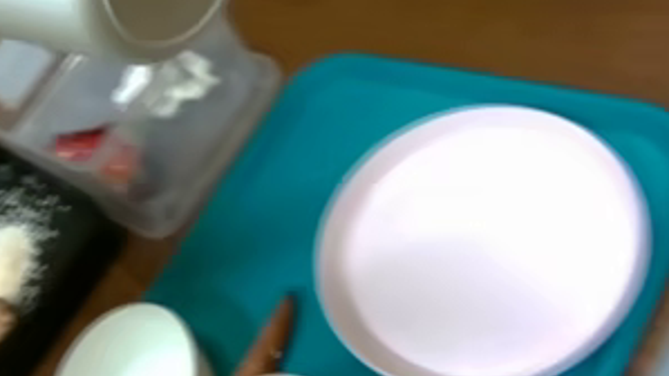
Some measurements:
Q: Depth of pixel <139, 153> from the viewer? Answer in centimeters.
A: approx. 61.5 cm
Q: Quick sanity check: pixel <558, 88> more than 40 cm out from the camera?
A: yes
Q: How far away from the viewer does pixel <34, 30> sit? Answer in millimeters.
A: approx. 175 mm
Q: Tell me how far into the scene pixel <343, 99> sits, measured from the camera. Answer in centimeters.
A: approx. 58.1 cm
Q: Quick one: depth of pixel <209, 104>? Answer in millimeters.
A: approx. 645 mm
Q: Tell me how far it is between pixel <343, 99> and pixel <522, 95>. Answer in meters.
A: approx. 0.140 m
